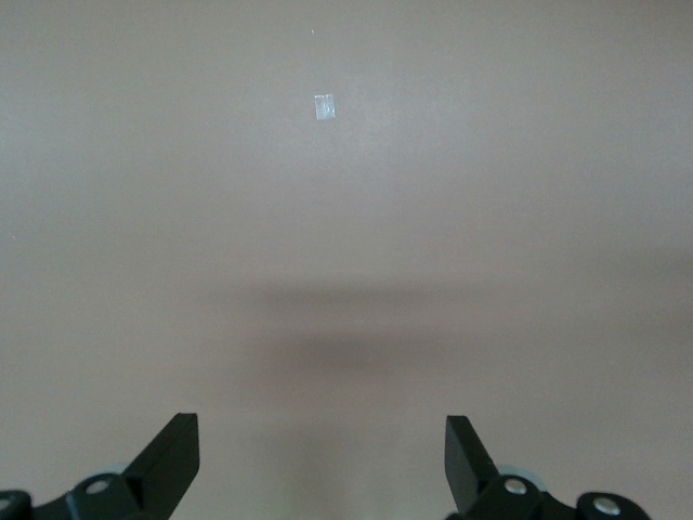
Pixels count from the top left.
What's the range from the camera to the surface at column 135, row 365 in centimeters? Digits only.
61.4
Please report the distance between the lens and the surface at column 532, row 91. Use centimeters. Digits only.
52.7
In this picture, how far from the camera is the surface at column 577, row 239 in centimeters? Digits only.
55.9
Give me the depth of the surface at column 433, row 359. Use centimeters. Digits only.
59.5
